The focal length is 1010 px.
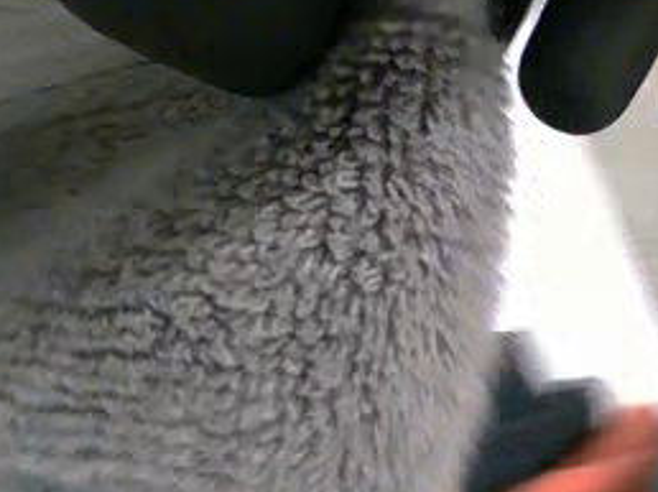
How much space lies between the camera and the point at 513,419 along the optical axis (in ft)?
1.273

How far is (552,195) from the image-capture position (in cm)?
60.3

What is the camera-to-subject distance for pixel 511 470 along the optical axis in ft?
1.200

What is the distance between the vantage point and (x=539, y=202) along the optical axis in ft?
1.911

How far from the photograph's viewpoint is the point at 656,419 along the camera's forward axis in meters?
0.393

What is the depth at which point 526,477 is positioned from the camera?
0.369m

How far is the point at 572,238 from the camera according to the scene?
60.2 centimetres
